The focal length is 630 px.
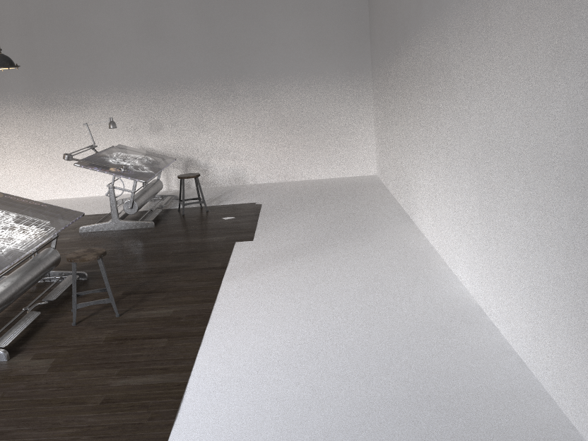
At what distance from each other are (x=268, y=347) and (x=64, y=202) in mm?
7017

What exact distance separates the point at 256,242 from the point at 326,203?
1.93 metres

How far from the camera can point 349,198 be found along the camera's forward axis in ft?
28.6

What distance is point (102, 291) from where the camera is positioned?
5.21 meters

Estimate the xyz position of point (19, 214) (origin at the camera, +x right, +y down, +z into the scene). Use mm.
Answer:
(-2446, -53, 5479)

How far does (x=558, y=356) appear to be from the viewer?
327 cm

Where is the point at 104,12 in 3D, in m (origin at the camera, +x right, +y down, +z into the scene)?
(-3.02, -3.33, 9.81)

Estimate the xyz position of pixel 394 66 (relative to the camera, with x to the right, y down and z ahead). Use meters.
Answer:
(1.24, -1.90, 7.70)

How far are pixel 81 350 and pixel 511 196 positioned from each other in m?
3.05

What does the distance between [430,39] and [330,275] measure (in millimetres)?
2302

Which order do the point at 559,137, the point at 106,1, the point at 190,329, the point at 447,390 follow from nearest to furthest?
the point at 559,137, the point at 447,390, the point at 190,329, the point at 106,1

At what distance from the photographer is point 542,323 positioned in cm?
346

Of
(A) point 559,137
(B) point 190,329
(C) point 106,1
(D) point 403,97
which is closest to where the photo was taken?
(A) point 559,137

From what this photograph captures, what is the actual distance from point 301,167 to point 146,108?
274cm

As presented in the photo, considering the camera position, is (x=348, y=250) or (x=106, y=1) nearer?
(x=348, y=250)

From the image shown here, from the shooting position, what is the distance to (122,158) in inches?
338

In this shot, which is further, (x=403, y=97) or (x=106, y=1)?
(x=106, y=1)

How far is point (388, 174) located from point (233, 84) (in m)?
3.00

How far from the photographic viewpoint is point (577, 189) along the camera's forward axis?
2.88m

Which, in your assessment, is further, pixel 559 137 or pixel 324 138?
pixel 324 138

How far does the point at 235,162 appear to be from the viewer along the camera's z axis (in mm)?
10378

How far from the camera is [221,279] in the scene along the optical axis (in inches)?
225

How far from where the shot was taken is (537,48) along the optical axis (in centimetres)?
320
